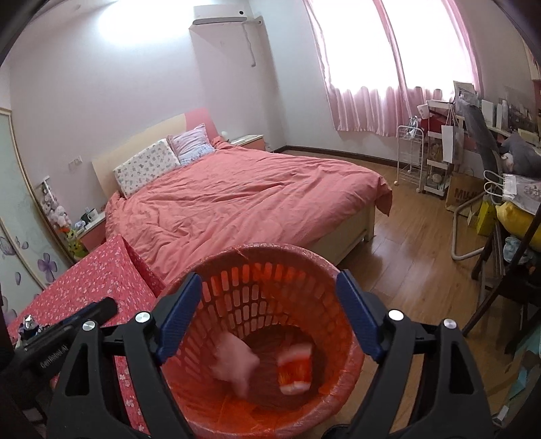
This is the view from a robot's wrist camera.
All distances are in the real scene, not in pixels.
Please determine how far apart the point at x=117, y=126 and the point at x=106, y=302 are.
2.35 m
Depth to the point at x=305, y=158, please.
1.30 m
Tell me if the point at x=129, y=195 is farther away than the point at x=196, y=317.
yes
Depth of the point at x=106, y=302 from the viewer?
0.12 m
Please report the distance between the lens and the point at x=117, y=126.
1.60 m
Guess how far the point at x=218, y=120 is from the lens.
2.34 m
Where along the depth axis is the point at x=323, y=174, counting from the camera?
1.01 m
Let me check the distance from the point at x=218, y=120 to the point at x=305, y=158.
1.60 m
